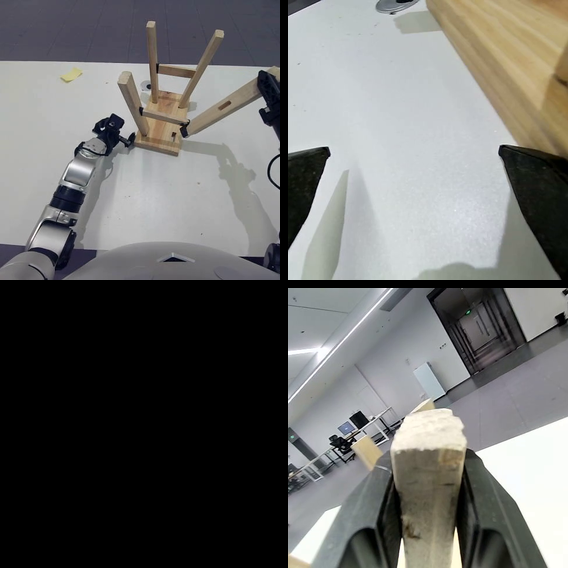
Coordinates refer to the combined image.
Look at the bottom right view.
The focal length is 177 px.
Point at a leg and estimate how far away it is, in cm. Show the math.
Location: (429, 463)
Endpoints: (395, 488), (459, 488)
Size in the image = 459 - 395 = 64 px
Real size ~ 2.4 cm
Distance = focal length * real size / size in the image = 177 * 2.4 / 64 = 6.6 cm
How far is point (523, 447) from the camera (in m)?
0.41
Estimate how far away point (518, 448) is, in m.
0.42
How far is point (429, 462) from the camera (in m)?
0.06
